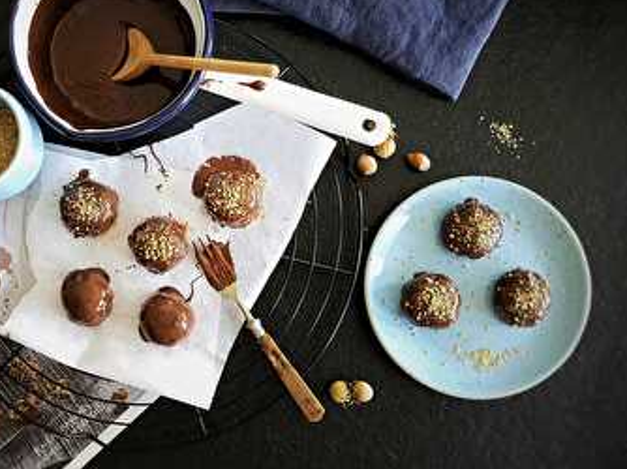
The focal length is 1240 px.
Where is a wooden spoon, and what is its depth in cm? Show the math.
Location: (154, 59)
Opposite edges: (126, 57), (278, 70)
Size in pixels = sqrt((278 - 126)^2 + (70 - 57)^2) = 153 px
Real size ≈ 11.7 cm
Depth = focal length * real size / size in pixels = 1240 * 11.7 / 153 = 94.8 cm
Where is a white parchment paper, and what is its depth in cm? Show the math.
Location: (149, 196)
Opposite edges: (6, 334), (329, 139)
Size in pixels = sqrt((329 - 6)^2 + (334 - 139)^2) = 377 px
Real size ≈ 30.0 cm
Depth = focal length * real size / size in pixels = 1240 * 30.0 / 377 = 98.7 cm
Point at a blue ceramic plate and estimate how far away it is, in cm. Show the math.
Location: (477, 325)
Opposite edges: (376, 237), (577, 342)
Size in pixels = sqrt((577 - 376)^2 + (342 - 237)^2) = 227 px
Real size ≈ 18.2 cm
Depth = focal length * real size / size in pixels = 1240 * 18.2 / 227 = 99.4 cm
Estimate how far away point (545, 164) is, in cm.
102.8
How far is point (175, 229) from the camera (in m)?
0.983
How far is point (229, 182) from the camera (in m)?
0.969
